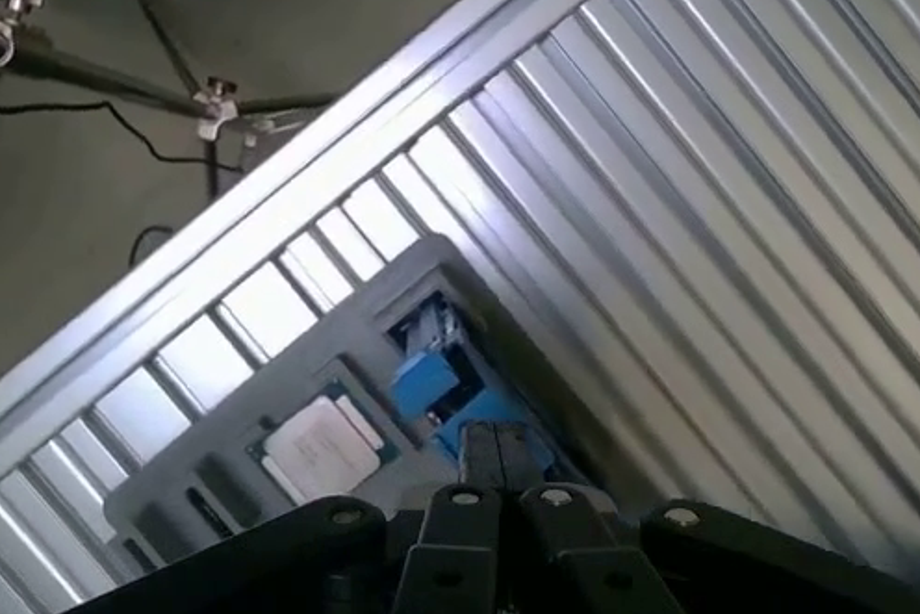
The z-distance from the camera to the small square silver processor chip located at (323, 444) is 319 mm.
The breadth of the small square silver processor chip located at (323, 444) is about 48 mm.
